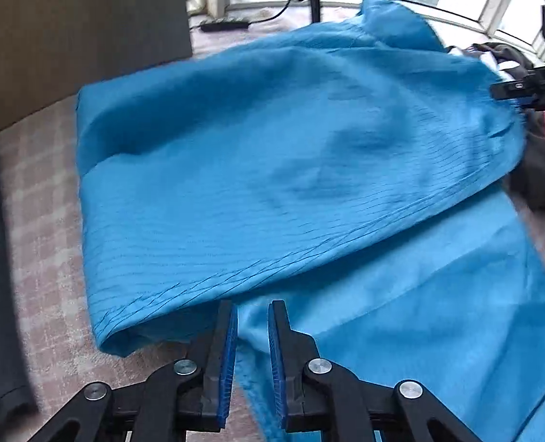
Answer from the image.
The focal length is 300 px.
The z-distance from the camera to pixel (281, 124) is 21 cm.
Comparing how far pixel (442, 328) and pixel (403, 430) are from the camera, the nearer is pixel (403, 430).
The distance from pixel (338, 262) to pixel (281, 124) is 11 cm.
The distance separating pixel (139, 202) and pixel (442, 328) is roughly 20 cm.
